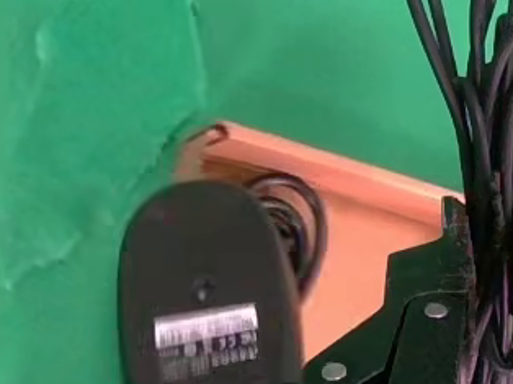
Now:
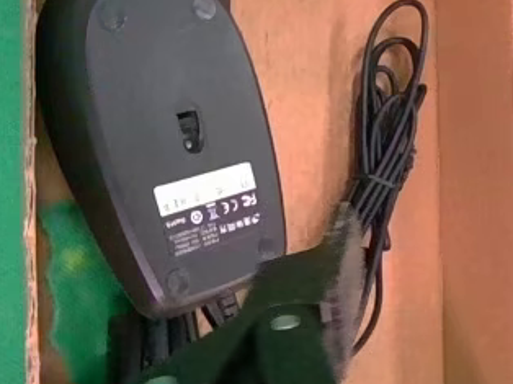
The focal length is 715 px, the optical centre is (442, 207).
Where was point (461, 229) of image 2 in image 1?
out of view
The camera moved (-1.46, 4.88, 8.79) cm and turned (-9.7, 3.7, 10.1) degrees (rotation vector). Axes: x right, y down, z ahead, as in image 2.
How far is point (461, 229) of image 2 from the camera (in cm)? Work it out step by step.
Same point in image 1: out of view, so can't triangulate
Depth by eye ≈ 32.6 cm
